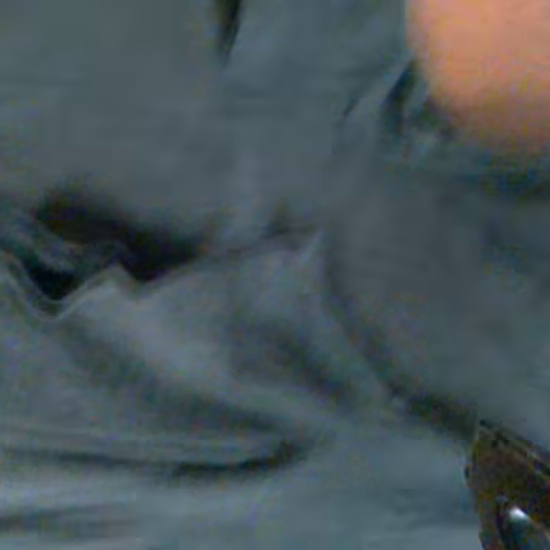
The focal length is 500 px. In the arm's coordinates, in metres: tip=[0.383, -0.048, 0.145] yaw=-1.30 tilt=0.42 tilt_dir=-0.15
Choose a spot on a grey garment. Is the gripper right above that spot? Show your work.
Grey garment: at (228, 402)
Going straight down, the gripper lands at: (178, 320)
Gap right in the picture ≈ 0.025 m
Gap up in the picture ≈ -0.043 m
Picture right, in the arm's axes = (cos(yaw), sin(yaw)) = (cos(-1.30), sin(-1.30)) = (0.267, -0.964)
Picture up, in the arm's axes = (-sin(yaw), cos(yaw)) = (0.964, 0.267)
Move = gap right * picture right + gap up * picture up = 0.025 * (0.267, -0.964) + (-0.043) * (0.964, 0.267) = (-0.035, -0.036) m
New position = tip + move = (0.383, -0.048) + (-0.035, -0.036) = (0.348, -0.084) m
Distance to move = sqrt((-0.035)^2 + (-0.036)^2) = 0.050 m
Lined up (within 0.02 m)? 0.050 >= 0.02, so no
